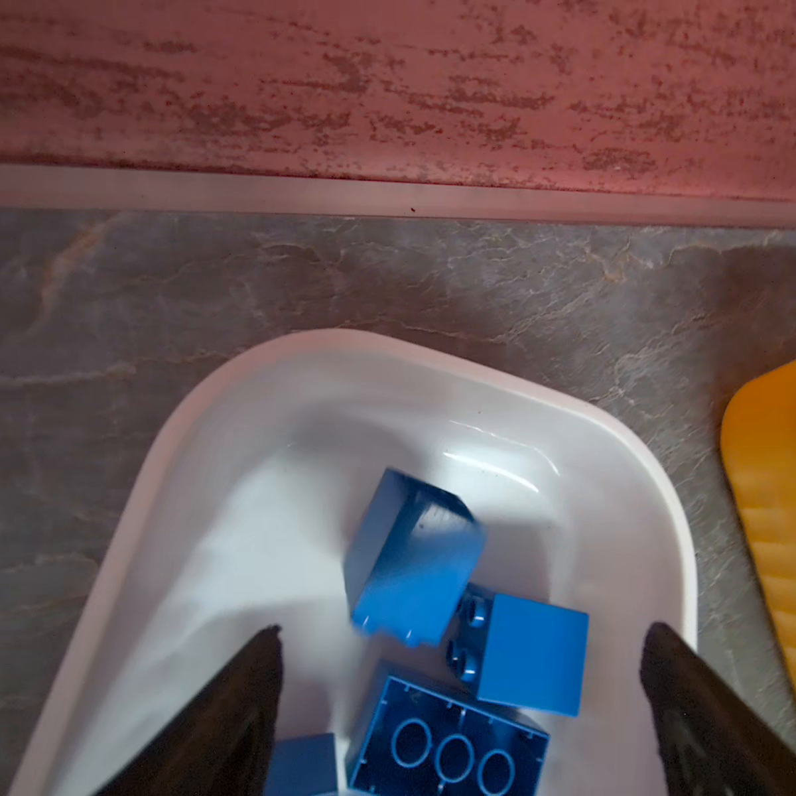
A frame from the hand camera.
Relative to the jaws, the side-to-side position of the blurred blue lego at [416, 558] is 0.5 inches left.
